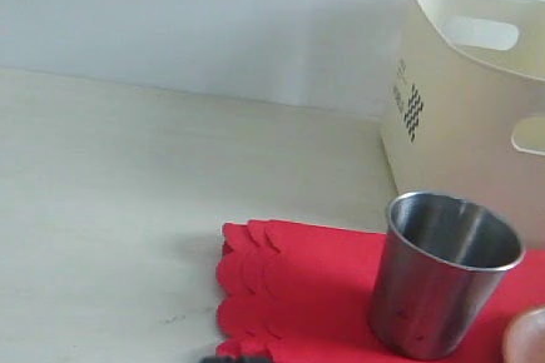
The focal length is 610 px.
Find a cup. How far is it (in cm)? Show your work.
Location: (451, 249)
Opposite edges: (377, 337), (476, 204)
Size in the image = sqrt((476 - 377)^2 + (337 - 204)^2) = 166 px
Physical size: about 9.5 cm
Distance = focal length * physical size / size in the image = 610 * 9.5 / 166 = 34.9 cm
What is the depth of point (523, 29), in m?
0.59
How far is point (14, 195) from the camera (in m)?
0.46
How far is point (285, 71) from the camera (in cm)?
64.4
